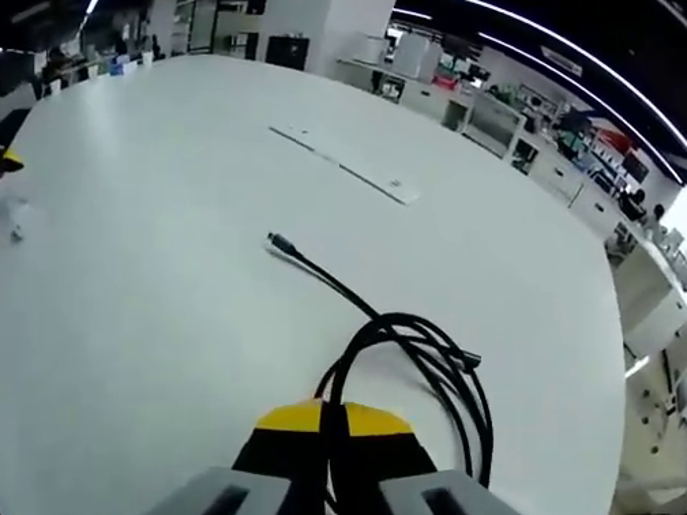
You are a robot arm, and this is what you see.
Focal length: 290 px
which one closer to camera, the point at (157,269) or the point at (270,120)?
point at (157,269)
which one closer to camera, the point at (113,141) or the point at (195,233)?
point at (195,233)
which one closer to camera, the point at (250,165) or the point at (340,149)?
point at (250,165)
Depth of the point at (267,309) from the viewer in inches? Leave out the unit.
8.5
